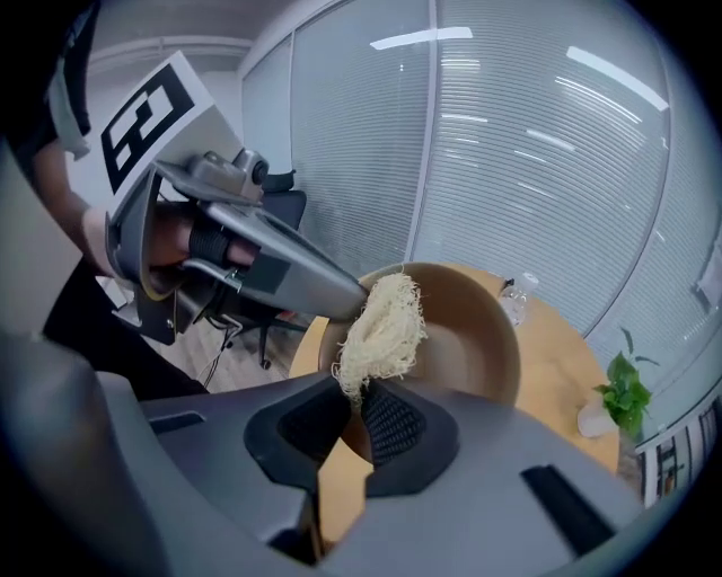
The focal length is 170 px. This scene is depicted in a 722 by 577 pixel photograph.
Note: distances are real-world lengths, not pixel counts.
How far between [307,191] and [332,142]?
438 millimetres

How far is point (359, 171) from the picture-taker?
0.909 metres

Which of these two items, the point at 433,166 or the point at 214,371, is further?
the point at 214,371

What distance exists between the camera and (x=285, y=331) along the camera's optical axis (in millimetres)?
1245

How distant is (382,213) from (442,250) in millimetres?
403

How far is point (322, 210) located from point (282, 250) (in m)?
1.309

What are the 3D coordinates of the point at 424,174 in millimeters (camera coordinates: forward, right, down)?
(692, 297, -522)

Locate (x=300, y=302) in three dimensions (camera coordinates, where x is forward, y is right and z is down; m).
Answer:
(0.087, -0.032, 0.009)

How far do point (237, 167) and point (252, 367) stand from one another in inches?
51.12

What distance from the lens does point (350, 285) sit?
100mm

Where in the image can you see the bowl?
[480,339]

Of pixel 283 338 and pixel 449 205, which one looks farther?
pixel 283 338

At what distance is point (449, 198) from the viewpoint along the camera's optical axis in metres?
0.684

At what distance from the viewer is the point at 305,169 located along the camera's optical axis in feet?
3.716

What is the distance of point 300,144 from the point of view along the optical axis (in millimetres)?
1042

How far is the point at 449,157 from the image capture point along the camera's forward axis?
0.600 metres

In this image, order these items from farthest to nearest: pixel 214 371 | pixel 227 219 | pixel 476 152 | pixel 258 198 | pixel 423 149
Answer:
pixel 214 371 > pixel 423 149 > pixel 476 152 > pixel 258 198 > pixel 227 219

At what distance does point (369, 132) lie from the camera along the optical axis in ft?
2.469
